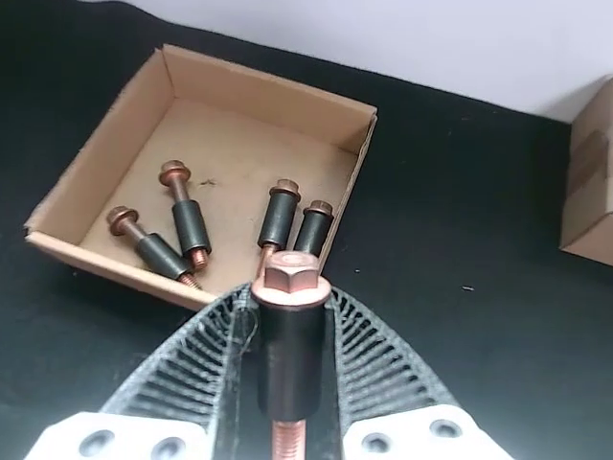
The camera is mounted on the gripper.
Tell me the distance from the viewpoint to point (67, 53).
Around 36.7cm.

I'm wondering how far point (391, 195) is from point (458, 381).
Around 13.0cm.

how far point (583, 363) from point (67, 53)
Around 44.4cm.

Does the camera see point (192, 121) at a greater distance than point (381, 296)?
Yes.

